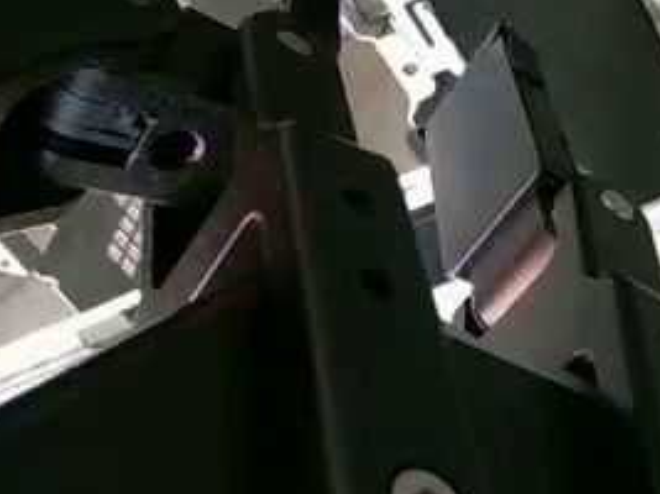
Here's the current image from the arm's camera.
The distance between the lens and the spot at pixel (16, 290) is 291 millimetres.
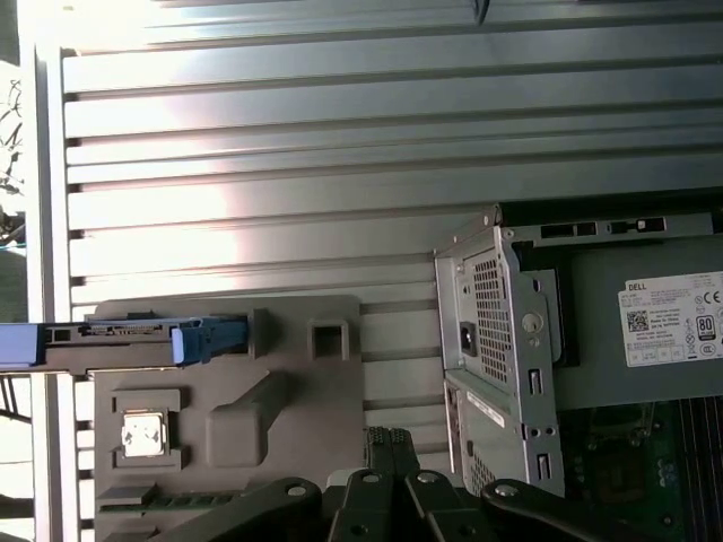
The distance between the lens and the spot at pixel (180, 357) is 207 millimetres.
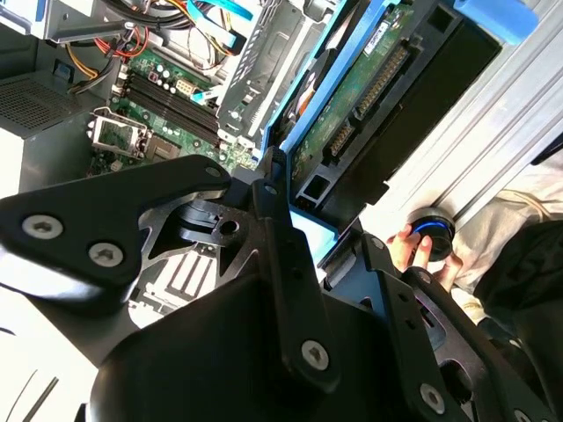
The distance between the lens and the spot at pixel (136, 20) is 355 millimetres.
